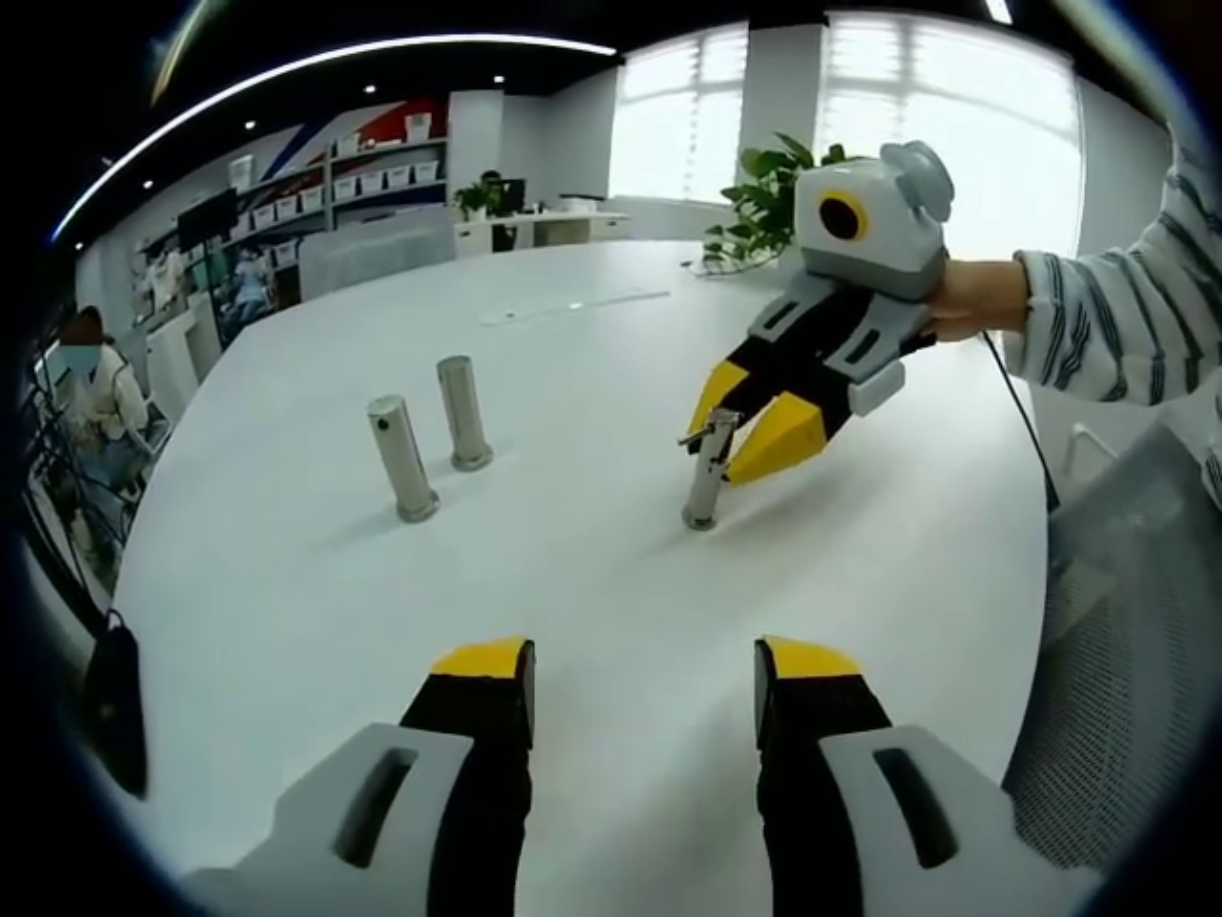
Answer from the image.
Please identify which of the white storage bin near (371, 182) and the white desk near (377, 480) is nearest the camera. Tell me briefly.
The white desk, it seems.
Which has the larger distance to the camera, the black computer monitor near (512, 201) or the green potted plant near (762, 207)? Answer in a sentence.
The black computer monitor, it's more distant.
